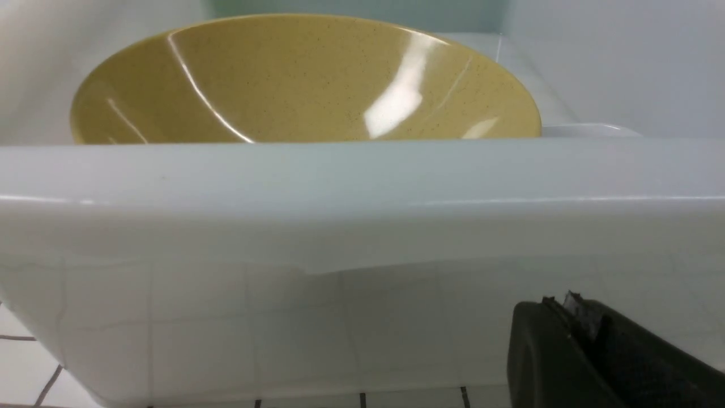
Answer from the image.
Q: what's the gap in depth from the spot at pixel x=27, y=164 to the spot at pixel x=277, y=56
A: 0.205 m
Q: Depth estimate for the spot at pixel x=703, y=387, please.
A: 0.083 m
Q: What's the depth to the spot at pixel x=476, y=57?
A: 0.303 m
Q: Can you estimate how far the spot at pixel x=308, y=220 is from the spot at pixel x=349, y=237?
A: 0.011 m
Q: I want to know how far the spot at pixel x=308, y=220 is from the camera.
A: 0.121 m
Q: Find the depth of the spot at pixel x=318, y=286.
A: 0.156 m
Q: What's the range from the camera to the spot at pixel x=349, y=237?
A: 0.125 m
